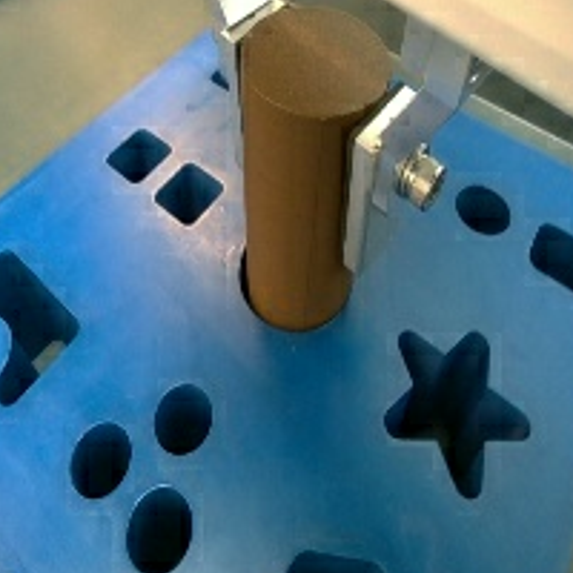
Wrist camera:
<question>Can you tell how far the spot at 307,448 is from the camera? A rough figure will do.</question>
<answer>14 cm</answer>
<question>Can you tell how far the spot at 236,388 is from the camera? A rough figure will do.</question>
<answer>15 cm</answer>
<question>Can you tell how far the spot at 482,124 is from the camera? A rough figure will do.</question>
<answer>22 cm</answer>
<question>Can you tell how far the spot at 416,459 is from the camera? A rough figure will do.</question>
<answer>14 cm</answer>
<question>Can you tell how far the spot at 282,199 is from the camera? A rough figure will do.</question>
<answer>12 cm</answer>
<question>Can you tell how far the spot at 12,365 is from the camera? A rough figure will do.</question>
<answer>16 cm</answer>
